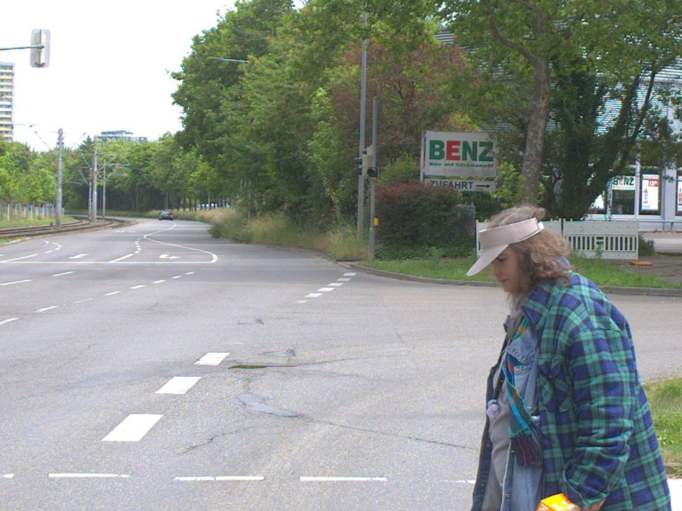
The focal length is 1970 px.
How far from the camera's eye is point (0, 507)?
33.2 ft

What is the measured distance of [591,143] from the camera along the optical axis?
53610 mm

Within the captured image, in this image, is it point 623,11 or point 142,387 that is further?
point 623,11

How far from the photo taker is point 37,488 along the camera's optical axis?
35.4 ft

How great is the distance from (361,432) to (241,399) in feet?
7.28

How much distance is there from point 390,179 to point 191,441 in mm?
38682

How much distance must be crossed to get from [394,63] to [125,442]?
4652cm

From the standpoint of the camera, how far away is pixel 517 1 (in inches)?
2016

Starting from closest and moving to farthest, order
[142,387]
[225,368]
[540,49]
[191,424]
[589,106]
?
[191,424] → [142,387] → [225,368] → [540,49] → [589,106]

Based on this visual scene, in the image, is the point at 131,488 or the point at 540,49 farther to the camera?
the point at 540,49

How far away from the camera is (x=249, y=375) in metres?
17.7

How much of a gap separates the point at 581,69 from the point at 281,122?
22520 mm

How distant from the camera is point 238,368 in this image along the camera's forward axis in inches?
725

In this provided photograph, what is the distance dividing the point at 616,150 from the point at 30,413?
4002 centimetres

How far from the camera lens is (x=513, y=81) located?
162 ft

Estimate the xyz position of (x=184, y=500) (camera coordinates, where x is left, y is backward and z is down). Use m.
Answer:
(0.83, -10.37, 1.28)

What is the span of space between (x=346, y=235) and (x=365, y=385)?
48.5 metres

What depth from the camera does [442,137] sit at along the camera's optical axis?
181 feet

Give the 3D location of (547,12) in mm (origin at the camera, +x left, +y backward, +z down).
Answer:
(-4744, -45219, -5547)

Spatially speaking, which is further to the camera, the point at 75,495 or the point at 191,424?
the point at 191,424

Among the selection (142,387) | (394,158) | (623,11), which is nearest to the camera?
(142,387)

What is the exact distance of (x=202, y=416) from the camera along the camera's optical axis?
14.2 meters

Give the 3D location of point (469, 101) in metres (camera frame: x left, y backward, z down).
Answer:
(-3.43, -52.45, -4.09)
